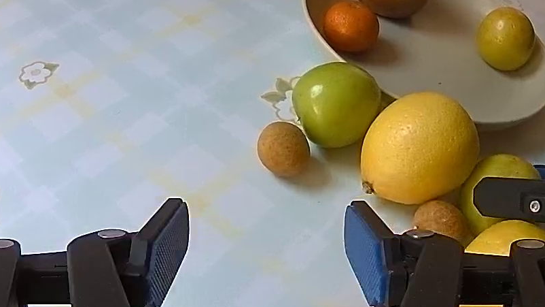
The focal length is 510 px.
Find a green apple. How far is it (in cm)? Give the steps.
Position in the image: (336, 98)
Edges: (299, 121), (377, 84)
Span in pixels = √((377 − 299)² + (121 − 84)²) = 86 px
Actual span ≈ 4.6 cm
Depth = focal length × actual span ÷ span in pixels = 510 × 4.6 ÷ 86 = 27.3 cm
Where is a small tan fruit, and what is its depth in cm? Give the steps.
Position in the image: (283, 147)
Edges: (263, 129), (303, 169)
Span in pixels = √((303 − 263)² + (169 − 129)²) = 57 px
Actual span ≈ 2.9 cm
Depth = focal length × actual span ÷ span in pixels = 510 × 2.9 ÷ 57 = 25.9 cm
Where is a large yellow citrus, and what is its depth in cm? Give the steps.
Position in the image: (418, 150)
Edges: (419, 92), (419, 203)
Span in pixels = 203 − 92 = 111 px
Actual span ≈ 5.5 cm
Depth = focal length × actual span ÷ span in pixels = 510 × 5.5 ÷ 111 = 25.3 cm
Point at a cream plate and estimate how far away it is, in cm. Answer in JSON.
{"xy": [427, 52], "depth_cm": 36.2}
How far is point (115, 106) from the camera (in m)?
0.28
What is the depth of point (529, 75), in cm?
34.6
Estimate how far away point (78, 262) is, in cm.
8.8
